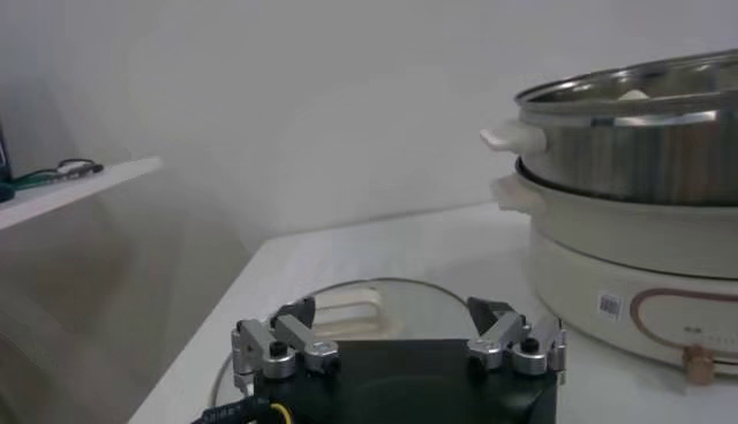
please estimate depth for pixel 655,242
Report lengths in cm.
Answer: 27.3 centimeters
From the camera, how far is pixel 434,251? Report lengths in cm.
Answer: 58.5 centimeters
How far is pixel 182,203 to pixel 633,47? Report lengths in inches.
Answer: 34.3 inches
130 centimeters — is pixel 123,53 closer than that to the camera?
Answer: yep
